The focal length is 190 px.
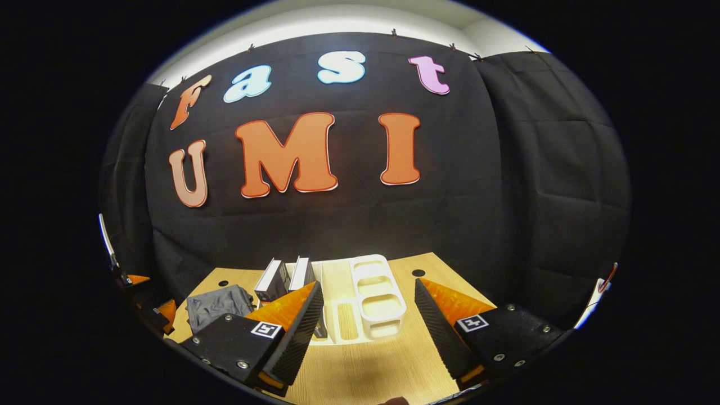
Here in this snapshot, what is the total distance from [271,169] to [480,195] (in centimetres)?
88.8

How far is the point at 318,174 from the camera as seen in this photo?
1.952ft

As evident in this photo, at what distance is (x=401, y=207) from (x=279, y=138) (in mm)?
535

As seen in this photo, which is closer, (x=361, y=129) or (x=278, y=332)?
(x=278, y=332)

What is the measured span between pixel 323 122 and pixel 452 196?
1.986ft

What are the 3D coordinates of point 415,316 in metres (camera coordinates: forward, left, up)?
(0.437, -0.167, -0.379)

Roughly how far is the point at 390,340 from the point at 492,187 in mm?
850

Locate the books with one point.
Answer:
[272,282]

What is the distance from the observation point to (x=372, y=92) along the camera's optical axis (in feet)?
1.781

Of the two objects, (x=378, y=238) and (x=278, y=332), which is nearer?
(x=278, y=332)

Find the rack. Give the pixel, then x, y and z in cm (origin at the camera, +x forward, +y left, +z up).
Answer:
(368, 298), at (38.1, -1.8, -24.8)

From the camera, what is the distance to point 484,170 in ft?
2.249

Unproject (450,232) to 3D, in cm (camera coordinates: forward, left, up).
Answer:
(75.1, -41.1, -13.4)

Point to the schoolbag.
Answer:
(216, 304)

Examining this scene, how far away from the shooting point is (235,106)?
0.466 metres

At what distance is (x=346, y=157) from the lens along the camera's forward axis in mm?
594

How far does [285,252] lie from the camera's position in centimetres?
68.1

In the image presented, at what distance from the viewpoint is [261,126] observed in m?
0.507

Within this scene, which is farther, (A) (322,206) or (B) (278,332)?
(A) (322,206)

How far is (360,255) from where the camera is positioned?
0.728 m
